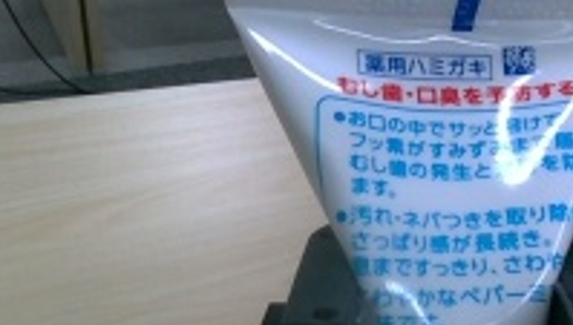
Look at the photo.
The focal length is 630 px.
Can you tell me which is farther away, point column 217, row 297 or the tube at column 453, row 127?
Point column 217, row 297.

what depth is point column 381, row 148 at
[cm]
8.2 cm.

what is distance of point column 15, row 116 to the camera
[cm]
39.1 cm.

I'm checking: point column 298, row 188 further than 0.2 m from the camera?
Yep.

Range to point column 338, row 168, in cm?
8.5 cm.

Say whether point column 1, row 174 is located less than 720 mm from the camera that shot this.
Yep.

